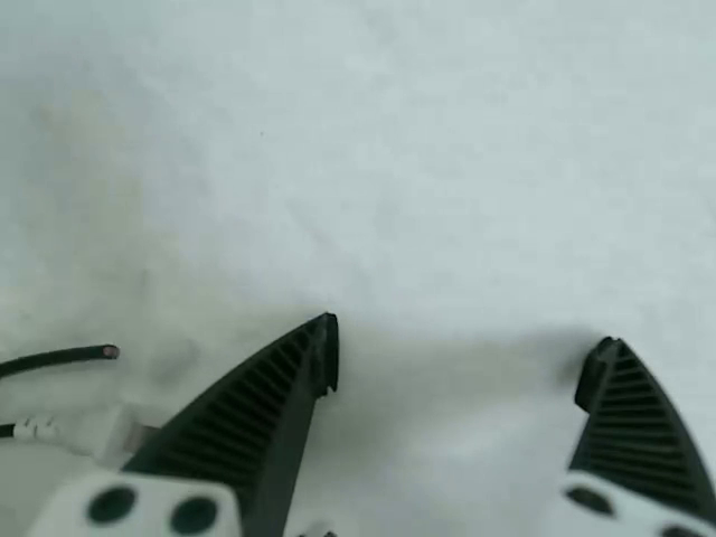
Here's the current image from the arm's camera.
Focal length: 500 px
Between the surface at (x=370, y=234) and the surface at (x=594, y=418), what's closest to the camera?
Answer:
The surface at (x=594, y=418)
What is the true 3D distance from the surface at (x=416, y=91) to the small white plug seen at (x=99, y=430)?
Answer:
10.8 cm
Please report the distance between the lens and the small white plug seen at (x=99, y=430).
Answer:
12.0 cm
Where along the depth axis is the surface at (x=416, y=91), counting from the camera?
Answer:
11.3 cm
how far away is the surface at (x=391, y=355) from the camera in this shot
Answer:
12.6 cm
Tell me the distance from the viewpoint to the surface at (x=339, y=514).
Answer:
13.7 cm
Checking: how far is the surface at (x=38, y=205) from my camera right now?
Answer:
12.6 cm
